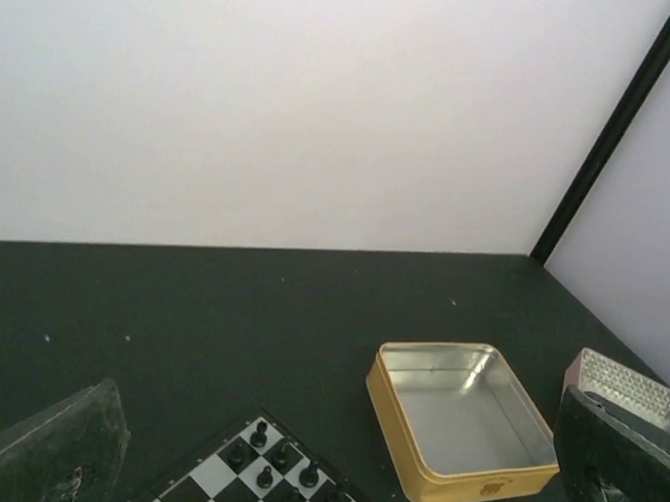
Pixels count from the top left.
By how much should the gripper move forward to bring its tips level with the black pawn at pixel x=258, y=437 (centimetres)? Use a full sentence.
Looking down the gripper's axis, the fingertips are behind the black pawn at pixel x=258, y=437 by 27.6cm.
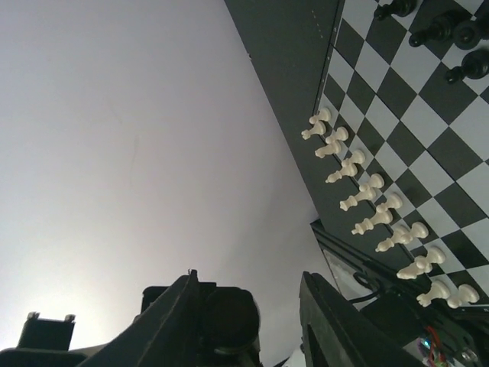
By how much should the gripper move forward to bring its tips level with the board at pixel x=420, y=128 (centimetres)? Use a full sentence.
Looking down the gripper's axis, the fingertips are behind the board at pixel x=420, y=128 by 15.5cm.
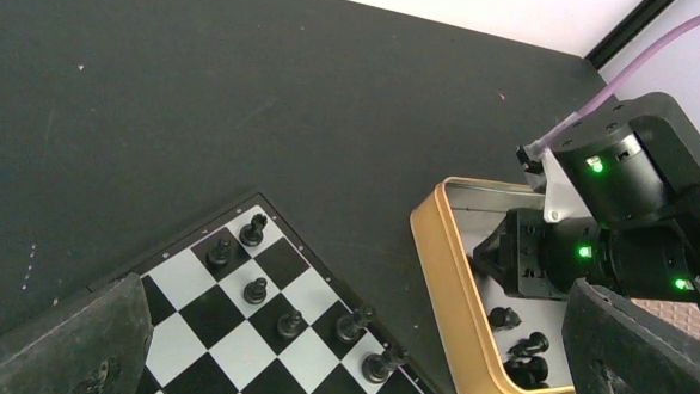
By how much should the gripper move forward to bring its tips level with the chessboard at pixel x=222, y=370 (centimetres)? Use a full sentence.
Looking down the gripper's axis, the fingertips are behind the chessboard at pixel x=222, y=370 by 12.5cm.
